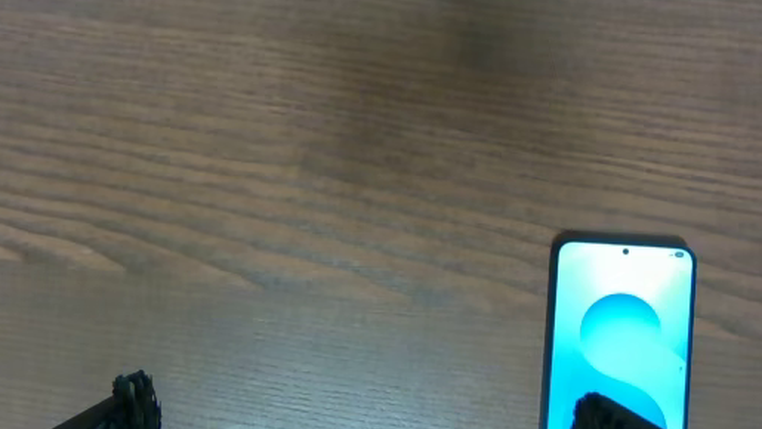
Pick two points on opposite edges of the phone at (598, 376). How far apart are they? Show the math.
Actual size ≈ 7.6 cm
Edge pixels: (543, 373), (688, 382)
Apparent size = sqrt((688 - 543)^2 + (382 - 373)^2) = 145 px
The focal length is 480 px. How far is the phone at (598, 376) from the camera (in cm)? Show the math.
Depth = focal length * actual size / apparent size = 480 * 7.6 / 145 = 25.2 cm
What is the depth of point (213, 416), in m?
0.269
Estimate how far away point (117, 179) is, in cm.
27.2
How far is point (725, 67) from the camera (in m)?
0.267
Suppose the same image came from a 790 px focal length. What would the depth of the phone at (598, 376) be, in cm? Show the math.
Depth = focal length * actual size / apparent size = 790 * 7.6 / 145 = 41.4 cm
